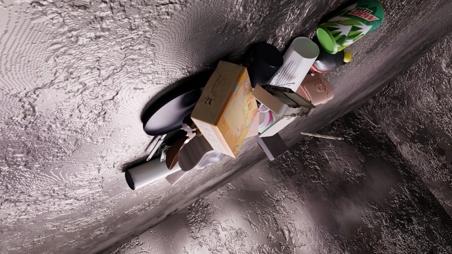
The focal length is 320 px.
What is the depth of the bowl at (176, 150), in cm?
98.0
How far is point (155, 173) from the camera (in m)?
1.005
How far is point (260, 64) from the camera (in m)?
0.707
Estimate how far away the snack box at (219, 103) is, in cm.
73.5
